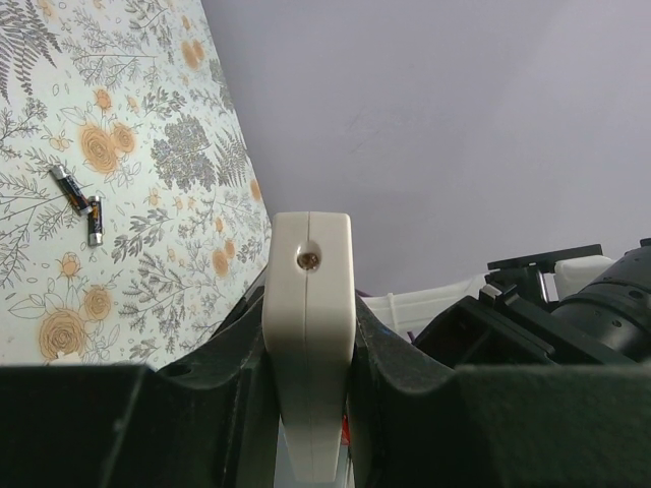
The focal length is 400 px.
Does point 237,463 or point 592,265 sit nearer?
point 237,463

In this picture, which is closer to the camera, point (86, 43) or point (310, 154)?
point (86, 43)

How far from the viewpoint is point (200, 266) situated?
1.617 ft

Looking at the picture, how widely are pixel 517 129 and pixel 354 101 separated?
0.284 meters

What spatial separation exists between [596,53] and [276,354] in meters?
0.764

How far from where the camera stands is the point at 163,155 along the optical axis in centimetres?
46.1

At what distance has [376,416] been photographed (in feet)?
0.215

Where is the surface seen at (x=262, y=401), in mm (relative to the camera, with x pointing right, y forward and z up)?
(-12, 88, -34)

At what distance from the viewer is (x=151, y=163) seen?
0.436 m

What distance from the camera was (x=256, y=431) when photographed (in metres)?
0.081

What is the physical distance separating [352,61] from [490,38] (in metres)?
0.226

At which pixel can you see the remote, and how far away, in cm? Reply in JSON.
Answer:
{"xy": [307, 337], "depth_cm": 8.6}

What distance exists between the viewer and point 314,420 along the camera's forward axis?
12.2 centimetres

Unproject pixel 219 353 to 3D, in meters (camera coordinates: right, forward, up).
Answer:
(-0.021, 0.085, -0.022)

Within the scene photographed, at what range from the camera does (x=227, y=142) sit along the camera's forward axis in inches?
25.32

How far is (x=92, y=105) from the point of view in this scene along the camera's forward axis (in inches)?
14.33

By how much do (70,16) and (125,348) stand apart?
305mm

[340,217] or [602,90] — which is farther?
[602,90]
